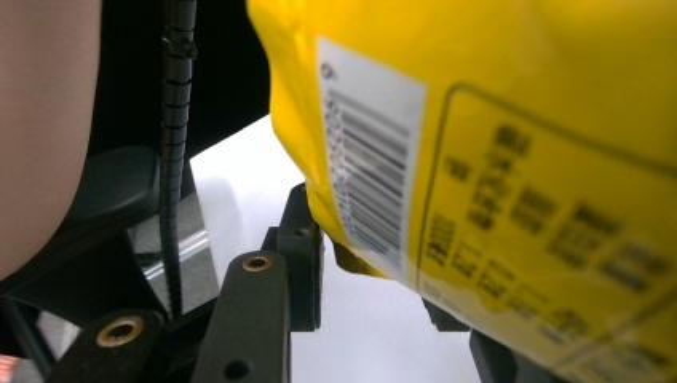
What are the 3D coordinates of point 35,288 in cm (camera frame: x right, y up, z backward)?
(-22.5, -7.2, -25.7)

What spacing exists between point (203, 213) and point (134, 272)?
0.081 meters

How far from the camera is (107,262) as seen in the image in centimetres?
28.4

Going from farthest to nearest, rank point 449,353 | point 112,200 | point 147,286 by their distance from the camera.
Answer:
point 147,286
point 112,200
point 449,353

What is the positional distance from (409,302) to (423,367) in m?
0.037

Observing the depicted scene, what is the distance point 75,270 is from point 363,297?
22.3cm

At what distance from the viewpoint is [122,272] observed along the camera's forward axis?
0.300 metres

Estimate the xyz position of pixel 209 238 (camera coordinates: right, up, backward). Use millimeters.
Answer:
(-108, -40, -292)

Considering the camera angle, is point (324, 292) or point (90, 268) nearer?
point (324, 292)

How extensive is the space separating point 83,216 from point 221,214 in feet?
0.331

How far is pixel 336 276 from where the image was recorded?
0.233 m

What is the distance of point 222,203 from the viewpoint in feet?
1.031

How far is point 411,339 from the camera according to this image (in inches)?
7.62

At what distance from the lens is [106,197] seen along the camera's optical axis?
9.56 inches

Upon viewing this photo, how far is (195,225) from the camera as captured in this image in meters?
1.225

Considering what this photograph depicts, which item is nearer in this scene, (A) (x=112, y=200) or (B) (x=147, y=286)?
(A) (x=112, y=200)

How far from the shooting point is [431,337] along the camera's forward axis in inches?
7.50
